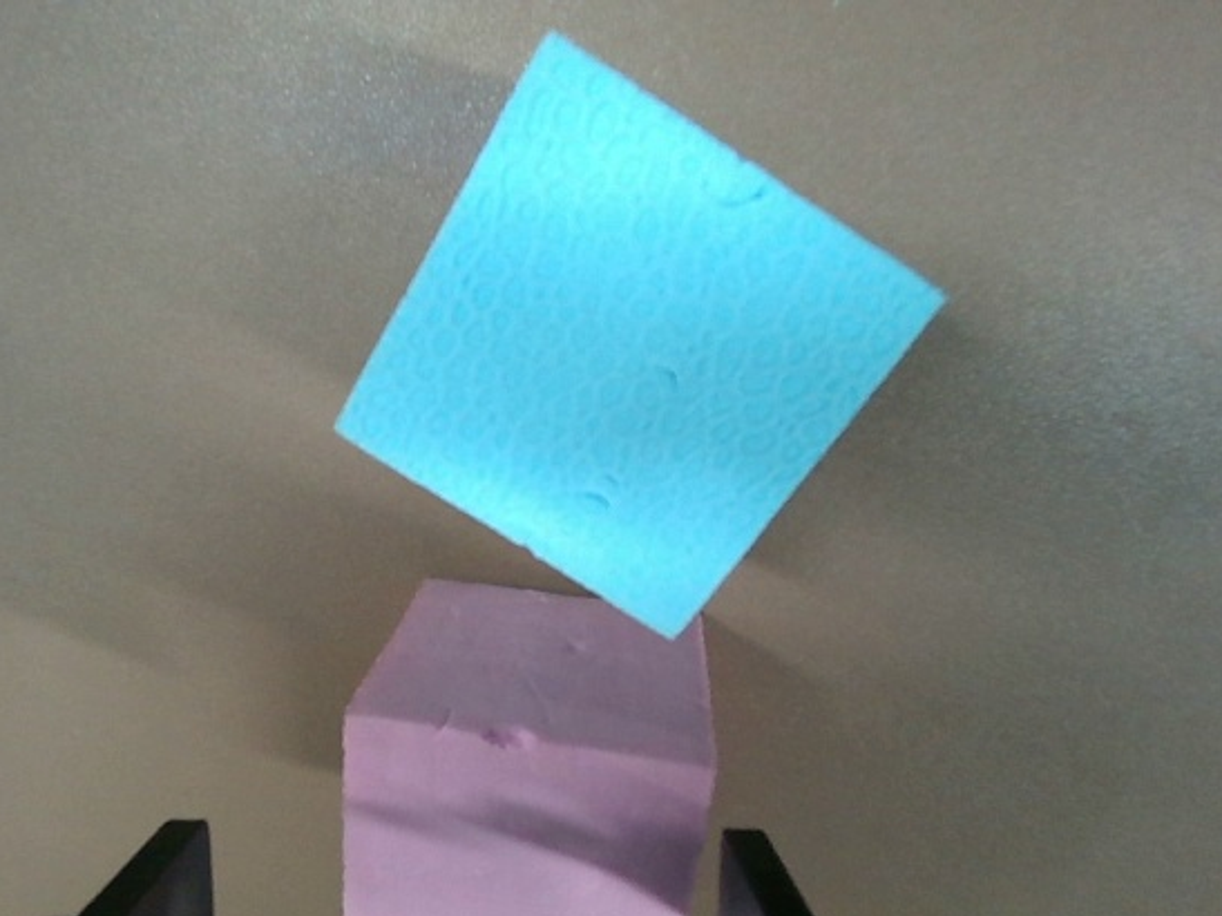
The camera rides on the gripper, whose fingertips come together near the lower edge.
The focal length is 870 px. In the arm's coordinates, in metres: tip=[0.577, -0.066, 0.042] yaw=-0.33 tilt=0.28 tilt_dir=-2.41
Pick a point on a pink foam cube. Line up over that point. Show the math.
Pink foam cube: pixel (528, 816)
Spot straight below the gripper: (466, 872)
Gap right in the picture ≈ 0.014 m
Gap up in the picture ≈ 0.022 m
Picture right, in the arm's axes = (cos(yaw), sin(yaw)) = (cos(-0.33), sin(-0.33)) = (0.946, -0.324)
Picture up, in the arm's axes = (-sin(yaw), cos(yaw)) = (0.324, 0.946)
Move = gap right × picture right + gap up × picture up = 0.014 × (0.946, -0.324) + 0.022 × (0.324, 0.946) = (0.020, 0.016) m
Goal = tip + move = (0.577, -0.066) + (0.020, 0.016) = (0.597, -0.050) m
Length of the move = √(0.020² + 0.016²) = 0.026 m
Lined up to begin with (within 0.02 m)? 0.026 ≥ 0.02, so no
